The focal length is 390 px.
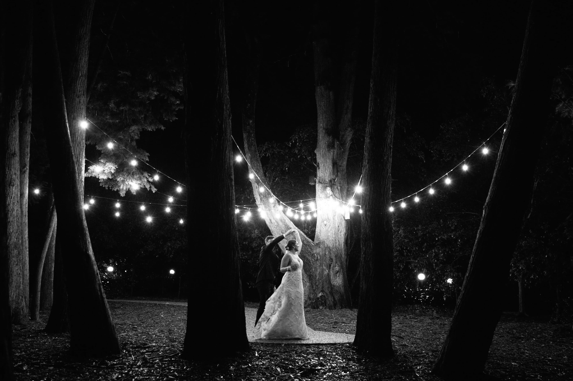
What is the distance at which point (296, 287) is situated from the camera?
6.26 metres

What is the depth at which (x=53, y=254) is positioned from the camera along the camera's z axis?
8.34 meters

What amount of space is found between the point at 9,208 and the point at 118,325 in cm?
273

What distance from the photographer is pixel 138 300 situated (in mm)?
16824

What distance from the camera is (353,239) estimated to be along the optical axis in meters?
17.0

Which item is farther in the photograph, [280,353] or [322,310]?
[322,310]

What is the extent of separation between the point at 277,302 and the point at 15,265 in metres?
4.55

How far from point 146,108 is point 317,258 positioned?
6.56 m

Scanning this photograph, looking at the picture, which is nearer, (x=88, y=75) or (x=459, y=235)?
(x=88, y=75)

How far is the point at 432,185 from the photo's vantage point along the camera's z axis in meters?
13.4

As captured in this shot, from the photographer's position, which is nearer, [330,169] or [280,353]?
[280,353]

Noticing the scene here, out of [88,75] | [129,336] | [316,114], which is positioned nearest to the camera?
[129,336]

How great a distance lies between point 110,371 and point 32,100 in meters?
8.99

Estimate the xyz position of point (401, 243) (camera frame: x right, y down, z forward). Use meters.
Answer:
(3.97, 1.83, 13.41)

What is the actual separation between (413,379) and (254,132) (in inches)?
373

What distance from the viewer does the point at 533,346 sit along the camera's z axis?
5.99m

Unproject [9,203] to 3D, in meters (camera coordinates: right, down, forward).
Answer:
(-4.57, 0.22, 6.37)

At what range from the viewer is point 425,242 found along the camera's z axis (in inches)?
508

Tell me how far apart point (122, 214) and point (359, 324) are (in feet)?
58.7

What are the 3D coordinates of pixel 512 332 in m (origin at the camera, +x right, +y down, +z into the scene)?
(4.49, 2.82, 7.71)

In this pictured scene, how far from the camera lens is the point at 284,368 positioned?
13.2 ft

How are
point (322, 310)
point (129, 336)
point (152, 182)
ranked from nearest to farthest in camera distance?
1. point (129, 336)
2. point (322, 310)
3. point (152, 182)

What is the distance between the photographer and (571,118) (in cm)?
876
